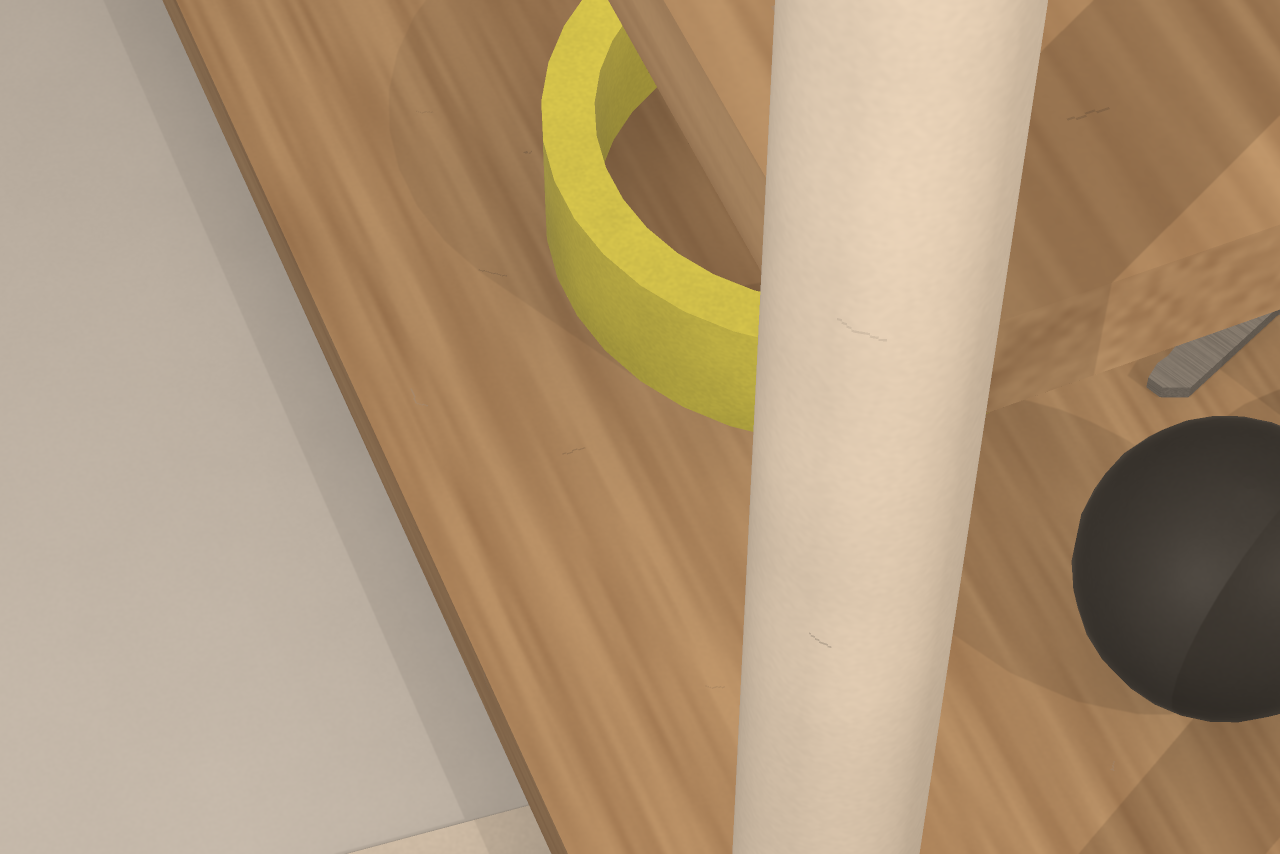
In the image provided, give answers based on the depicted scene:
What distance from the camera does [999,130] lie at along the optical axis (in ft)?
0.70

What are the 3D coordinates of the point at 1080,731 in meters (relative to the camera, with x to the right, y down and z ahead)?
(0.063, 0.044, 0.462)

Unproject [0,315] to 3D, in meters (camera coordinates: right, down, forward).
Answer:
(-0.103, -0.018, 0.522)

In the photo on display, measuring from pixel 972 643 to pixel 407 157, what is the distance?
0.13 m

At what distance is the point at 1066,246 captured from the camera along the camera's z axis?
0.25m

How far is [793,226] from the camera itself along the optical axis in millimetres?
224

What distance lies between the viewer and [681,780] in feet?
1.50

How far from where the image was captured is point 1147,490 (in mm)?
439

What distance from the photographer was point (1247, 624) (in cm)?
43.2

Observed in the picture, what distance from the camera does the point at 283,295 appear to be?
1.720 feet

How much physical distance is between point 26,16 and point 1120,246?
0.34 meters

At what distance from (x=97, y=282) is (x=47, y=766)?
0.295ft

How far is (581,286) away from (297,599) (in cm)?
6.5

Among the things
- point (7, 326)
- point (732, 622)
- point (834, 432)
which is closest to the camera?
point (834, 432)

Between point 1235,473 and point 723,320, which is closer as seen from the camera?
point 1235,473

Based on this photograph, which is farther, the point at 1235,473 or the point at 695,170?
the point at 695,170

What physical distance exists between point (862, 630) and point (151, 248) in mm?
291

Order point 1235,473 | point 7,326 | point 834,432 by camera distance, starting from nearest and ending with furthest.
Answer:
point 834,432, point 1235,473, point 7,326

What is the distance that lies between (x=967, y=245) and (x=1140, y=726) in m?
0.25

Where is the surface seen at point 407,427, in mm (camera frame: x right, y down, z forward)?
(-35, 0, 492)

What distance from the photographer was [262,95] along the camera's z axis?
1.742 ft

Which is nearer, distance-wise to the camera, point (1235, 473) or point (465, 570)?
point (1235, 473)

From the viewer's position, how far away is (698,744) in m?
0.46
